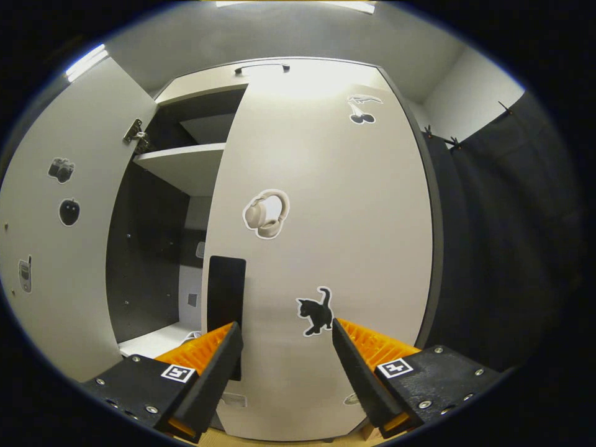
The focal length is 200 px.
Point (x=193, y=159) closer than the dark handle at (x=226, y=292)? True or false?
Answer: false
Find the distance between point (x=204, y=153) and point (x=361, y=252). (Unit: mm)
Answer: around 291 mm
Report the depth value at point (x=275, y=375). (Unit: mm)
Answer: around 163 mm
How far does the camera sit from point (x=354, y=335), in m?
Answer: around 0.115 m
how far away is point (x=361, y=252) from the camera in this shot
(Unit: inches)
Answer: around 7.8 in
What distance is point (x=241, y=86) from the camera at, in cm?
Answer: around 28.6 cm
